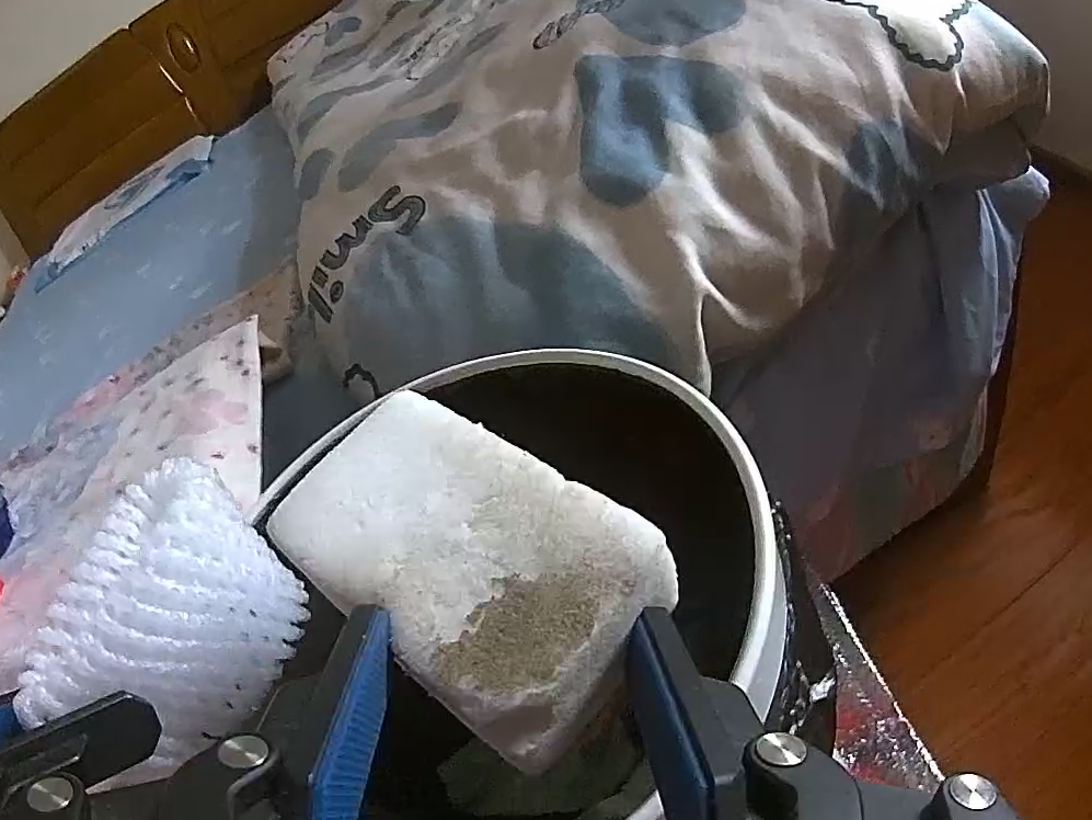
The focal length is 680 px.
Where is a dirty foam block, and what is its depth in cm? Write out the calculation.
Pixel: (510, 579)
Edge pixels: (397, 654), (559, 473)
Size in pixels = √((559 − 397)² + (654 − 473)²) = 243 px
Real size ≈ 4.5 cm
Distance from the camera = focal length × real size / size in pixels = 680 × 4.5 / 243 = 12.6 cm
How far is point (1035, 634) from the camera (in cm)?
57.5
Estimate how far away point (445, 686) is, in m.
0.111
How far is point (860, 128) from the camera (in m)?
0.315
